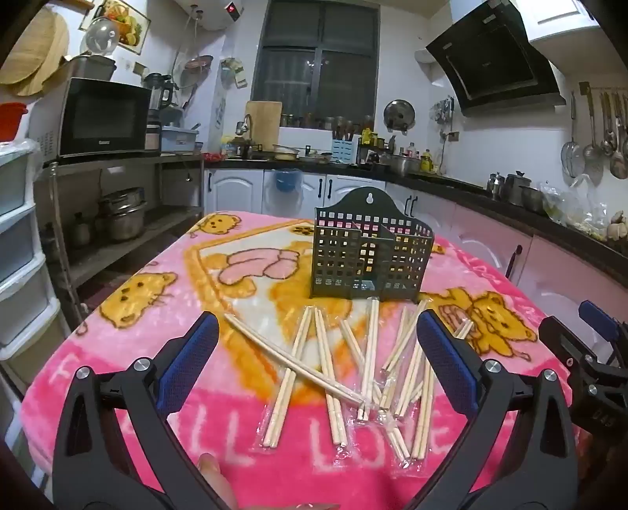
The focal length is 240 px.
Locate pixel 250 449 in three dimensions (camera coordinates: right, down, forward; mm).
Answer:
(-48, 150, 130)

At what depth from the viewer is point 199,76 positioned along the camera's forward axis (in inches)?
54.89

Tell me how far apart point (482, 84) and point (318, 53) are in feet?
5.136

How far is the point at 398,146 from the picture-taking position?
1957mm

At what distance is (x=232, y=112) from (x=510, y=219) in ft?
7.103

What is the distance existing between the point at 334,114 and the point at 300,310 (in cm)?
211.7

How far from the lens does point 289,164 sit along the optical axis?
4.915 feet

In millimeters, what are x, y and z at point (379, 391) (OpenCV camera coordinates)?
(61, 132, 192)

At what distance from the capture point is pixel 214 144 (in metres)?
1.776

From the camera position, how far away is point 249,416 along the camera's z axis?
0.529ft

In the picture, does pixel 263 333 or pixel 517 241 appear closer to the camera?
pixel 263 333

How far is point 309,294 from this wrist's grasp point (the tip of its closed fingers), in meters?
0.231

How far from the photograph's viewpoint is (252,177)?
1.521 meters

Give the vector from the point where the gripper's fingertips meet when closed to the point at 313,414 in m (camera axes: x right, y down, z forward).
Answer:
(0.000, 0.104, 0.039)

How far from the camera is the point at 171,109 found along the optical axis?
3.717ft

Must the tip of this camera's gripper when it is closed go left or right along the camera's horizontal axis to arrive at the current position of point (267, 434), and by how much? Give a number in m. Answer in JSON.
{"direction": "left", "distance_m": 0.035}

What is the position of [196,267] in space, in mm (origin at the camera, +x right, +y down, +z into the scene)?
(-213, 32, 402)

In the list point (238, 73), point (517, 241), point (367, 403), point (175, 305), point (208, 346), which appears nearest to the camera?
point (208, 346)

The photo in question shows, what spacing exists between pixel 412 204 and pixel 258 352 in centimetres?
114.9

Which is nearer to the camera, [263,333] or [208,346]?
[208,346]

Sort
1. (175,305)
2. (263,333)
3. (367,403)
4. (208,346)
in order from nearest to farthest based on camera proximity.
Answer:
(208,346)
(367,403)
(263,333)
(175,305)

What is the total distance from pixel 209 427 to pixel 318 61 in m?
2.550

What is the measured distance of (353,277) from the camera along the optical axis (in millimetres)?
344

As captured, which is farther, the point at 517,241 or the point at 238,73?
the point at 238,73

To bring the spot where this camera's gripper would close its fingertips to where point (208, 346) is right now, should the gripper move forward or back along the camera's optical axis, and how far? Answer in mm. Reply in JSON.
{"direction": "back", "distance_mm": 38}

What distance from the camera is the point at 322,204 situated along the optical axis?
63.08 inches

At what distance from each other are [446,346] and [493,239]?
2.297ft
